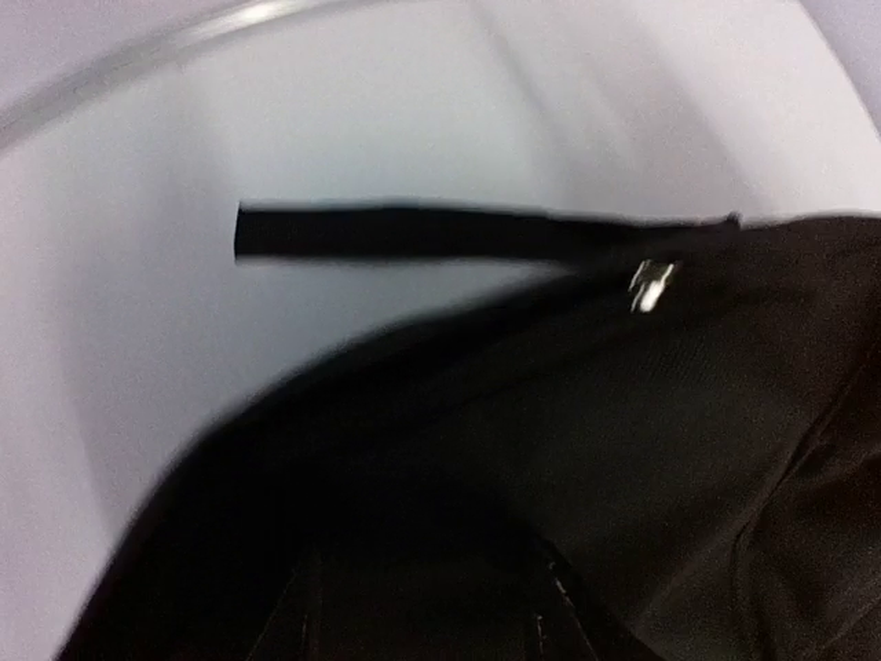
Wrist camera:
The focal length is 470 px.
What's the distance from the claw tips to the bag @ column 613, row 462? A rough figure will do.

3 in

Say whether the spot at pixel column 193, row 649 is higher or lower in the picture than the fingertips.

lower

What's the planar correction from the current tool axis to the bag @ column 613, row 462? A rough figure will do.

3 in to the right, 1 in down

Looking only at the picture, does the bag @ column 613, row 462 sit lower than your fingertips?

no

